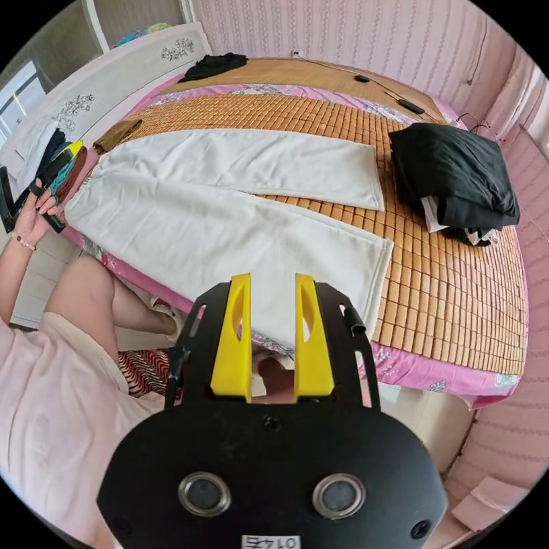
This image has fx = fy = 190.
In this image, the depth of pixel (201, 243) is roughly 13.7 inches.
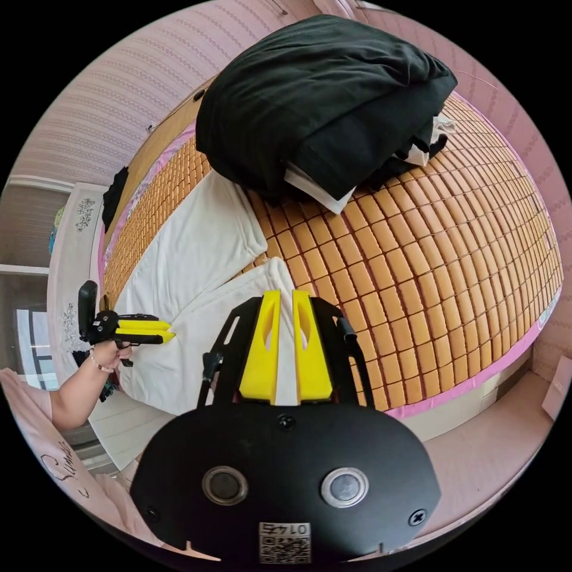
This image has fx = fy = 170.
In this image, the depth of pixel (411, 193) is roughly 6.3 inches.
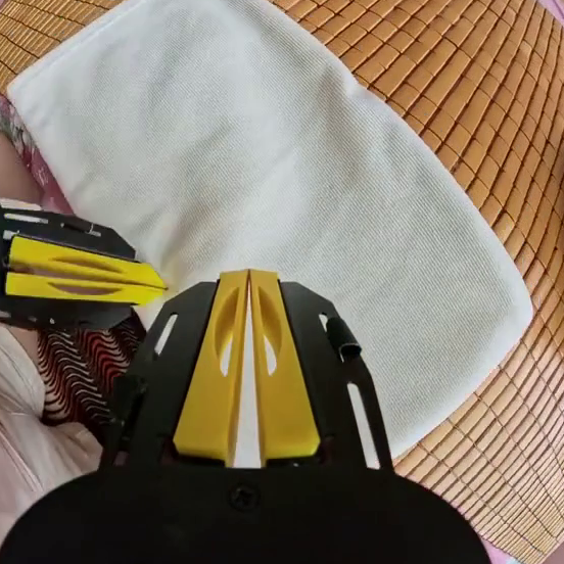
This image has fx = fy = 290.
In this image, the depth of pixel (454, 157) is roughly 10.2 inches.
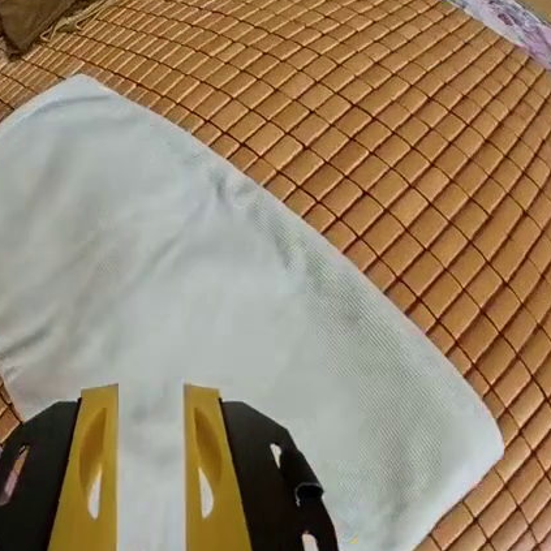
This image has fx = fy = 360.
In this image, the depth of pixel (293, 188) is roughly 13.9 inches.
